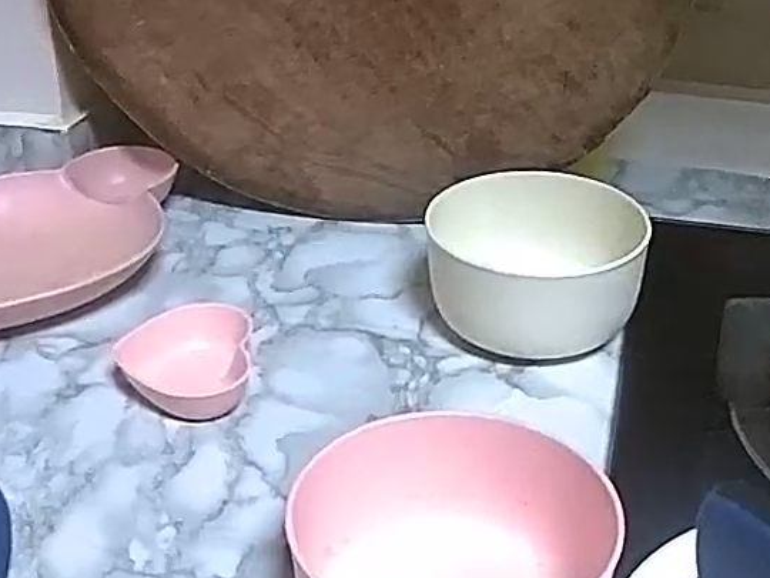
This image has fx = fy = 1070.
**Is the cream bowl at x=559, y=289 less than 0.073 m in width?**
no

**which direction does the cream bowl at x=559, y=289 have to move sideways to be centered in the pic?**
left

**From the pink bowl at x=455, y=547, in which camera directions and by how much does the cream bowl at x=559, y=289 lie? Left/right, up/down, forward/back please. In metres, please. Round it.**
right by 0.05, up by 0.10, forward by 0.08

